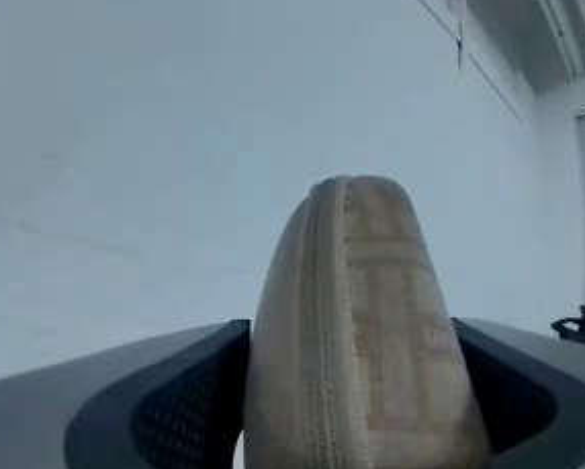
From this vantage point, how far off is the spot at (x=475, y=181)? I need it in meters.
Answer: 1.079
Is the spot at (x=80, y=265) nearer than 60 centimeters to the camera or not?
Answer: Yes
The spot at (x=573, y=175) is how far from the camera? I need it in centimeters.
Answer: 155.3
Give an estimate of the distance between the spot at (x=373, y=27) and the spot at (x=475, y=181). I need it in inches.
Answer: 28.5
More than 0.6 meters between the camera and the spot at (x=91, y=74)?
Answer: No
